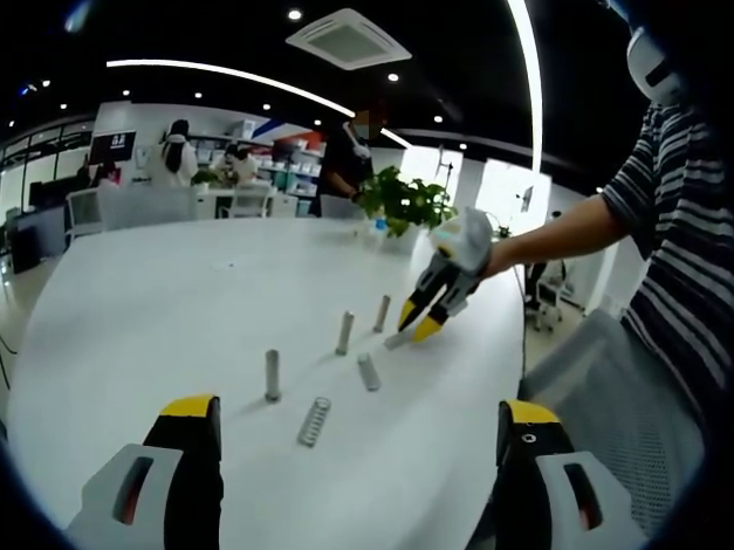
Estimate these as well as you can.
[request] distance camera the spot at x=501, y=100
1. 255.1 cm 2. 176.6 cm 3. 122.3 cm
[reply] 1
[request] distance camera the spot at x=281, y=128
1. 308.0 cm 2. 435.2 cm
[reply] 2
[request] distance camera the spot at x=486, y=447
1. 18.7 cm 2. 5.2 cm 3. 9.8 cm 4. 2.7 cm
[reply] 1
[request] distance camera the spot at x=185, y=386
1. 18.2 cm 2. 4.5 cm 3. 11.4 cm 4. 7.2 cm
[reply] 1
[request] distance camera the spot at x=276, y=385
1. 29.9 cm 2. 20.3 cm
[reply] 2
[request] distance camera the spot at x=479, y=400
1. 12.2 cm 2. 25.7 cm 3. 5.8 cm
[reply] 2
